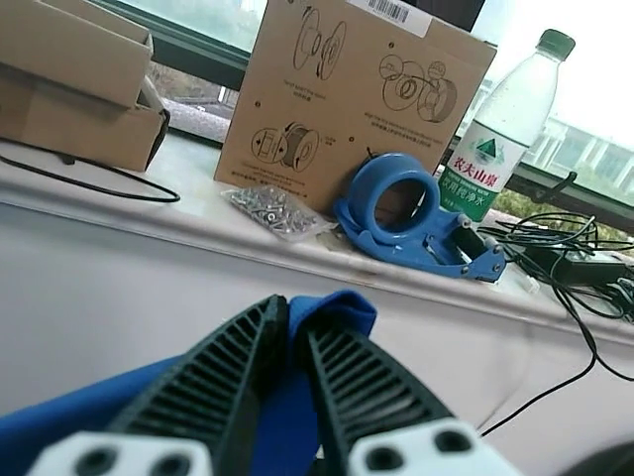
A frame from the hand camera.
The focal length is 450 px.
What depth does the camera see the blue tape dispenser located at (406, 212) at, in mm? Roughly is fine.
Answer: ~417 millimeters
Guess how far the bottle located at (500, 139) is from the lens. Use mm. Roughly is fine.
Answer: ~418 millimeters
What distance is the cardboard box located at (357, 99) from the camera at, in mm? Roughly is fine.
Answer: ~368 millimeters
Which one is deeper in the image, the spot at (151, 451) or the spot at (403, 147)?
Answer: the spot at (403, 147)
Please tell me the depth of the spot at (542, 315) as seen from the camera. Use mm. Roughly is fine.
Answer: ~472 millimeters
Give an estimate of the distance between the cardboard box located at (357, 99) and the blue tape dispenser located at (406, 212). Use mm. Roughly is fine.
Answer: ~114 millimeters
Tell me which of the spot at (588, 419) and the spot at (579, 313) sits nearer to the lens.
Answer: the spot at (579, 313)
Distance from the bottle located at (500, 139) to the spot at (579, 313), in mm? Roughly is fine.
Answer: ~218 millimeters
